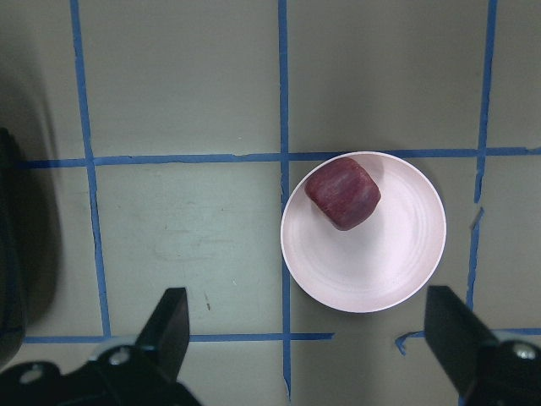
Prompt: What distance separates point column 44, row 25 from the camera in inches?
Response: 17.9 inches

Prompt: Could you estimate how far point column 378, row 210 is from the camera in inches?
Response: 19.2 inches

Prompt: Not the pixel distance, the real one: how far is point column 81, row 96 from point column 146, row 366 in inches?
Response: 17.8 inches

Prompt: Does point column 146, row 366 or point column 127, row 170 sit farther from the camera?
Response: point column 127, row 170

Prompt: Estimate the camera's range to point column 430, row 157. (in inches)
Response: 18.9 inches

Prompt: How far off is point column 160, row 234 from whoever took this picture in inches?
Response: 19.7 inches

